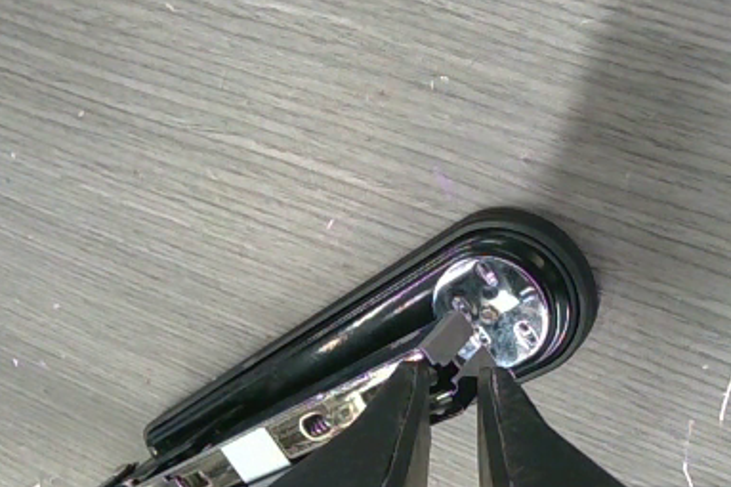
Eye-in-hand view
**Fingertips: closer than 50 millimeters to the small pale rectangle located at 252,453?**
nope

